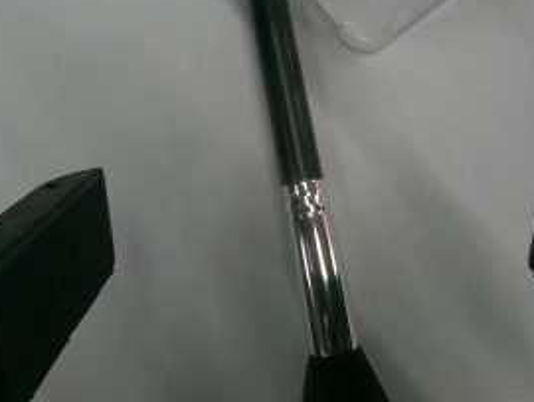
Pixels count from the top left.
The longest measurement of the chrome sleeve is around 50 millimeters.
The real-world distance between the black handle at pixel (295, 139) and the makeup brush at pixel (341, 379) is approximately 68 millimeters.
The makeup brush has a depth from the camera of 116 millimeters.
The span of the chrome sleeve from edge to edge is 11 millimeters.
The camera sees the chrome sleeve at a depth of 122 millimeters.
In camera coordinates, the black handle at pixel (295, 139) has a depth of 129 millimeters.
